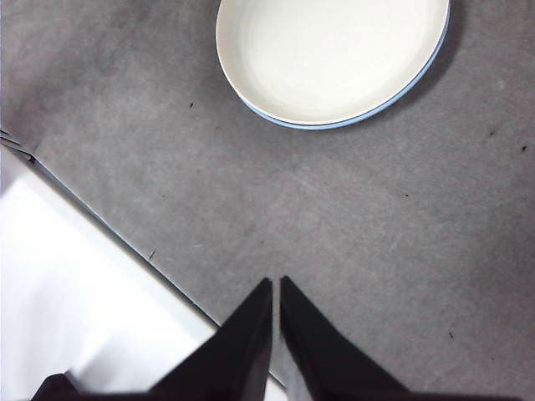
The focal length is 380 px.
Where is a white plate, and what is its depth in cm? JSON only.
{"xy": [313, 64], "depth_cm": 35.2}
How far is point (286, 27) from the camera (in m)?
0.370
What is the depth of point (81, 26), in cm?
47.8
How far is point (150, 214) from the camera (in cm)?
37.9
